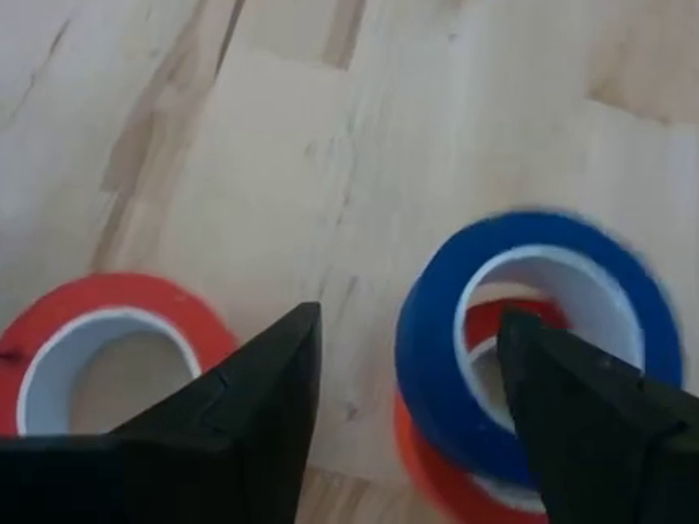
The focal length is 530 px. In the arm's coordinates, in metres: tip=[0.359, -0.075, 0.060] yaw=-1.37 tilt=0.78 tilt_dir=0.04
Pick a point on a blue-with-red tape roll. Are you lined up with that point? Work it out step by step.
Blue-with-red tape roll: at (429, 345)
Where the gripper would land, going straight down: (371, 371)
Gap right in the picture ≈ 0.008 m
Gap up in the picture ≈ 0.000 m
Picture right, in the arm's axes = (cos(yaw), sin(yaw)) = (cos(-1.37), sin(-1.37)) = (0.199, -0.980)
Picture up, in the arm's axes = (-sin(yaw), cos(yaw)) = (0.980, 0.199)
Move = gap right × picture right + gap up × picture up = 0.008 × (0.199, -0.980) + 0.000 × (0.980, 0.199) = (0.002, -0.008) m
Target = tip + move = (0.359, -0.075) + (0.002, -0.008) = (0.361, -0.083) m
Length of the move = √(0.002² + (-0.008)²) = 0.008 m
Lined up (within 0.02 m)? 0.008 < 0.02, so yes
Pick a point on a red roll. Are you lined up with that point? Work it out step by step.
Red roll: at (106, 363)
Where the gripper would land, going straight down: (371, 371)
Gap right in the picture ≈ -0.076 m
Gap up in the picture ≈ 0.000 m
Picture right, in the arm's axes = (cos(yaw), sin(yaw)) = (cos(-1.37), sin(-1.37)) = (0.199, -0.980)
Picture up, in the arm's axes = (-sin(yaw), cos(yaw)) = (0.980, 0.199)
Move = gap right × picture right + gap up × picture up = -0.076 × (0.199, -0.980) + 0.000 × (0.980, 0.199) = (-0.015, 0.074) m
Target = tip + move = (0.359, -0.075) + (-0.015, 0.074) = (0.344, -0.001) m
Length of the move = √((-0.015)² + 0.074²) = 0.076 m
Lined up (within 0.02 m)? 0.076 ≥ 0.02, so no
